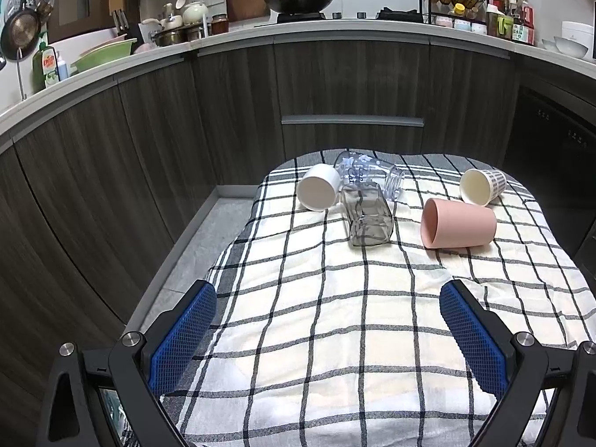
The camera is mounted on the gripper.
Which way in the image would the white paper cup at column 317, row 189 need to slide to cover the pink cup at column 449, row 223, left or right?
right

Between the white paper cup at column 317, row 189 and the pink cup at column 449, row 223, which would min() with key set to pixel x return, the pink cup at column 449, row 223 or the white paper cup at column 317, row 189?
the white paper cup

